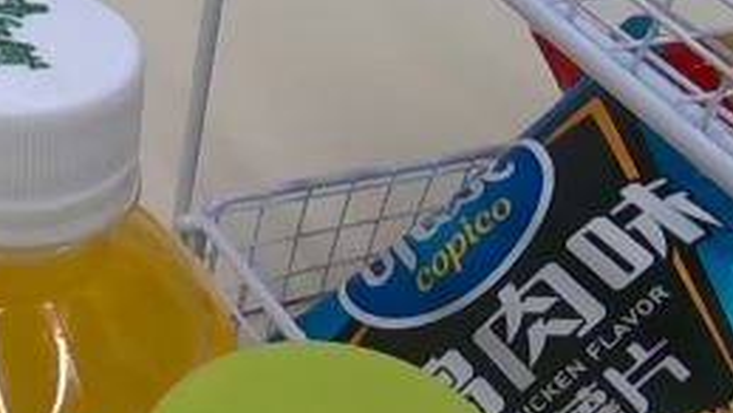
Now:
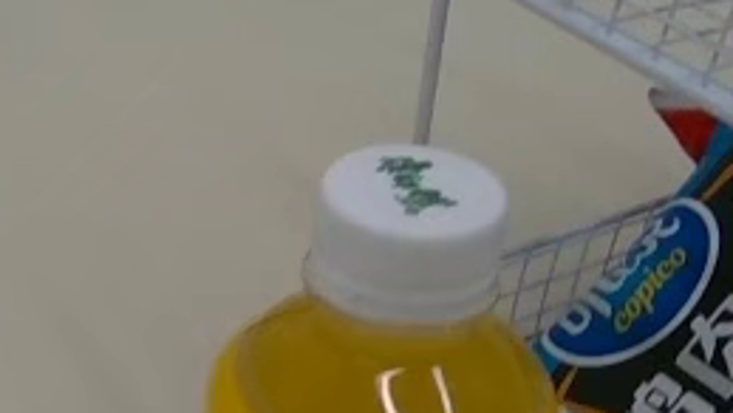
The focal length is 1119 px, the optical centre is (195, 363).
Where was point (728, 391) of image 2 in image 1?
[524, 382]
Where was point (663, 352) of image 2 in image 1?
[462, 323]
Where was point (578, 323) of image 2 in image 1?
[379, 275]
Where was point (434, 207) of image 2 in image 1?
[12, 68]
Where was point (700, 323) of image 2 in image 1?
[509, 294]
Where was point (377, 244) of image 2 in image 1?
out of view
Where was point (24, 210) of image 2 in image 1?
out of view
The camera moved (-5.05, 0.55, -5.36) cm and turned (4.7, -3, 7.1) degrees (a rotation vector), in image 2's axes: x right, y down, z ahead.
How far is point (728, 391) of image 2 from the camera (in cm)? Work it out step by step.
In image 1: (524, 382)
Lens distortion: small
Corrected for the turn = (524, 382) rotated by (-4.7, 3, -7.1) degrees = (595, 430)
Shift in x = 595 - 728 = -133 px
Pixels from centre = 595 - 195 = 400 px
Depth = (focal length × move right - pixels from centre × move ahead) / shift = (1119 × (-5.05) - 400 × (-5.36)) / (-133) = (-5650.95 - (-2144)) / (-133) = -3506.95 / (-133) = 26.4 cm
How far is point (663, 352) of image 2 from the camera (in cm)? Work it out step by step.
In image 1: (462, 323)
Lens distortion: small
Corrected for the turn = (462, 323) rotated by (-4.7, 3, -7.1) degrees = (523, 378)
Shift in x = 523 - 663 = -140 px
Pixels from centre = 523 - 195 = 328 px
Depth = (focal length × move right - pixels from centre × move ahead) / shift = (1119 × (-5.05) - 328 × (-5.36)) / (-140) = (-5650.95 - (-1758.08)) / (-140) = -3892.87 / (-140) = 27.8 cm
